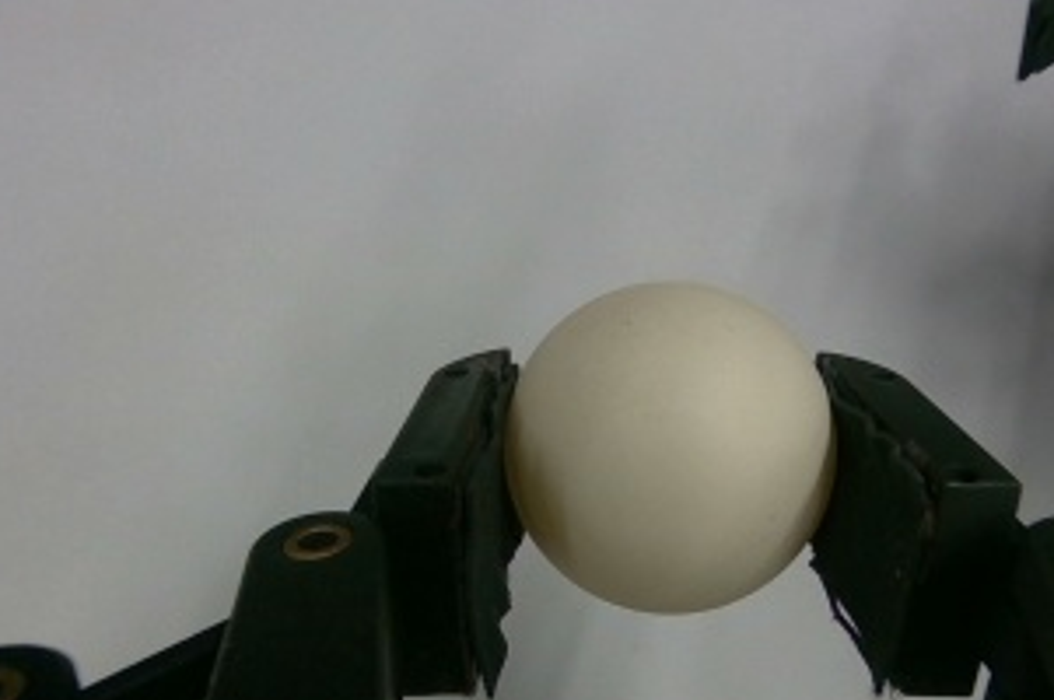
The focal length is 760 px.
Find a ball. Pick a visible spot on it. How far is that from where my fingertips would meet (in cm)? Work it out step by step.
Where the fingertips would meet: pixel (656, 440), depth ~ 11.4 cm
Ball: pixel (670, 425), depth ~ 7.2 cm
Ahead = object depth - fingertip depth = 7.2 - 11.4 = -4.2 cm
Right of the fingertips ~ -0.2 cm
Down from the fingertips ~ -0.4 cm
Total distance = sqrt(ahead**2 + right**2 + down**2) = sqrt((-4.2)**2 + (-0.2)**2 + (-0.4)**2) = 4.2 cm
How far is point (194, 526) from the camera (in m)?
0.189
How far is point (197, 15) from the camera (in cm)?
27.4
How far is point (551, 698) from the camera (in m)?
0.175
